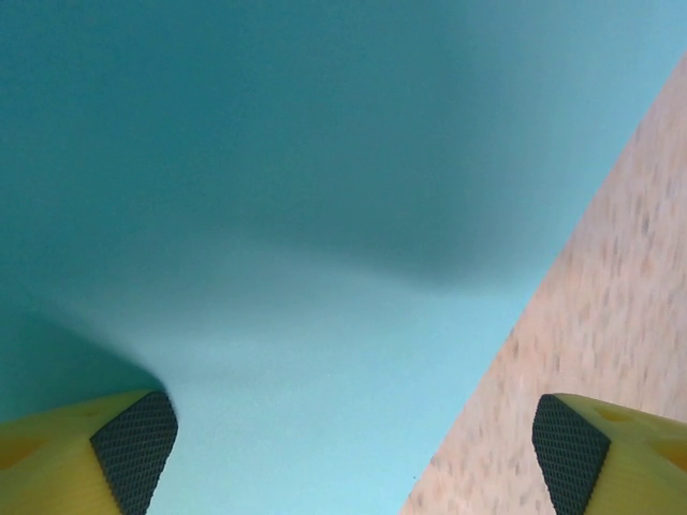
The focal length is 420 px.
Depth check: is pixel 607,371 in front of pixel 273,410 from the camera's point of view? Nope
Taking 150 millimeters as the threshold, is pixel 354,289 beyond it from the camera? Nope
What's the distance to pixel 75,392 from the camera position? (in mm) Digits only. 83
